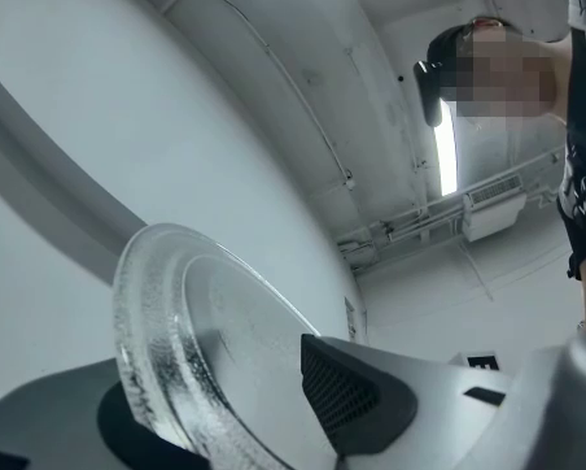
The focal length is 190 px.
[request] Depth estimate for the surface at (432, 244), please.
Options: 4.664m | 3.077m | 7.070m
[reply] 3.077m
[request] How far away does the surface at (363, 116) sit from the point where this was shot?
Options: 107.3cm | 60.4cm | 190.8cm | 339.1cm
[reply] 190.8cm
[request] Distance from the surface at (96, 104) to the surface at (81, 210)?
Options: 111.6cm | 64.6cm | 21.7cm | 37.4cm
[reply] 37.4cm
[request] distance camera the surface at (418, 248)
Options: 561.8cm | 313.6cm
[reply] 313.6cm
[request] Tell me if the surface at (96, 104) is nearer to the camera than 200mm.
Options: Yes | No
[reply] No
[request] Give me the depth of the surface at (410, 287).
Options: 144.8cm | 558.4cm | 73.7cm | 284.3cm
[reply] 284.3cm
